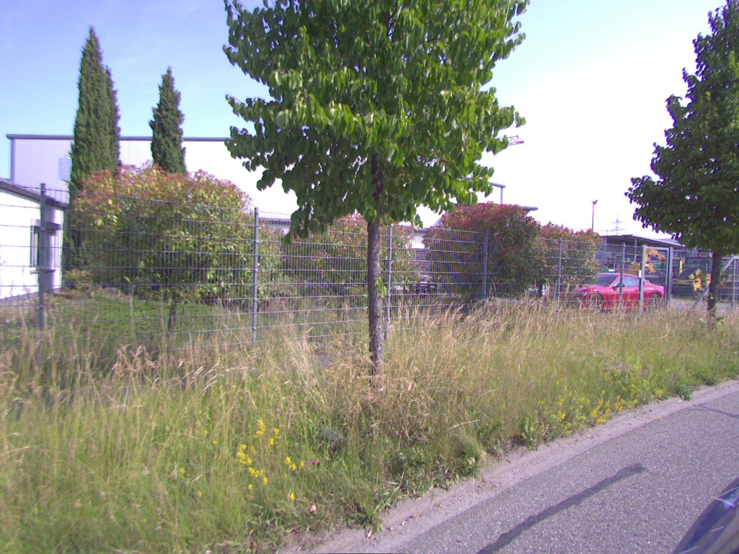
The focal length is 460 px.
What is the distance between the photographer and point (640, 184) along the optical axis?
9.40m

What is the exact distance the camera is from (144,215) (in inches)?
223

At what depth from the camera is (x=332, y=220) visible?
15.3 ft

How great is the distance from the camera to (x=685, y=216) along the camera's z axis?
880 cm

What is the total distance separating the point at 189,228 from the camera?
6.16m

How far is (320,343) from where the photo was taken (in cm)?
721

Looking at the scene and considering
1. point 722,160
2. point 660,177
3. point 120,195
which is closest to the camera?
point 120,195

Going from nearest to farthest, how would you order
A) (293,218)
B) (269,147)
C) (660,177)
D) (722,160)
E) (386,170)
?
(269,147)
(293,218)
(386,170)
(722,160)
(660,177)

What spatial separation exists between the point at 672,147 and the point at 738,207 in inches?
65.8

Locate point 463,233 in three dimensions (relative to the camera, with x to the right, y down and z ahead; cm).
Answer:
(200, -90, 980)

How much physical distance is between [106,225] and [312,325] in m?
3.42

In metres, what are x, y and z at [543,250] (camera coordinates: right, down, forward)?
(4.91, -0.72, 13.04)

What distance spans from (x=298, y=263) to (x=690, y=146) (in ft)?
24.6

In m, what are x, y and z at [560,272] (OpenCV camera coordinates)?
(4.49, -0.10, 10.91)

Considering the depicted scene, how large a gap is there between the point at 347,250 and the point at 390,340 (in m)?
1.68

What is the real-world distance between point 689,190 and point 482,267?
4.25m

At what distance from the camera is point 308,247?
337 inches

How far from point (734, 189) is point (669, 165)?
1.32 m

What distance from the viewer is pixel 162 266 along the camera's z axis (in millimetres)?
6342

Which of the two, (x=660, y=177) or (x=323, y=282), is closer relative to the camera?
(x=323, y=282)

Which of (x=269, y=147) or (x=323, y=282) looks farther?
(x=323, y=282)

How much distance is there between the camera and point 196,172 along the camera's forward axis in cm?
665

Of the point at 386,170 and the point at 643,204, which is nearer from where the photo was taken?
the point at 386,170
